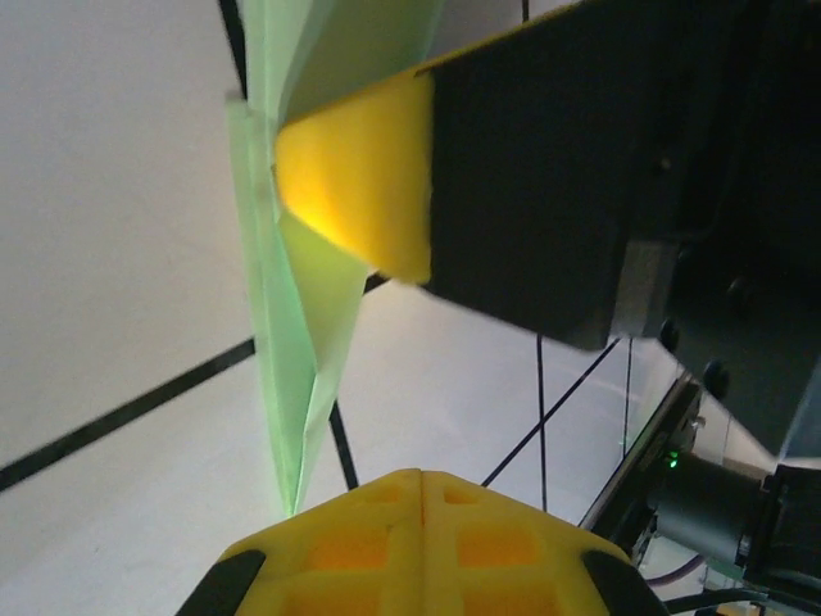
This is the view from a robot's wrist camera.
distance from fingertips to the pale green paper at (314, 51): 3.5 inches
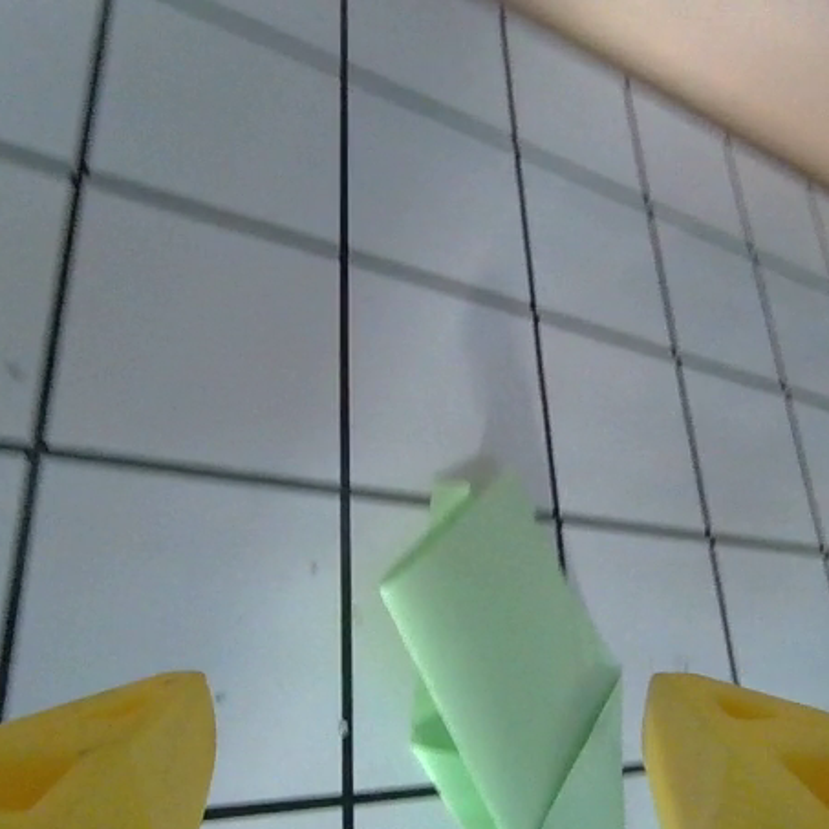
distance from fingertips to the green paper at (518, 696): 7.2 inches
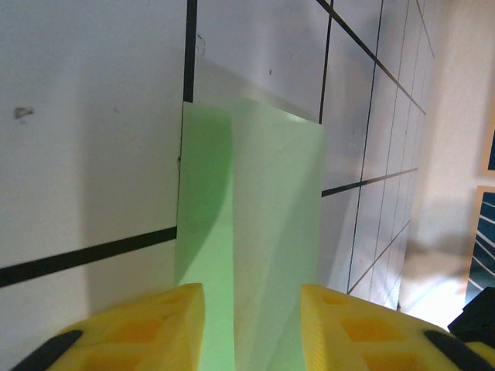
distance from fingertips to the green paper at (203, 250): 0.9 inches
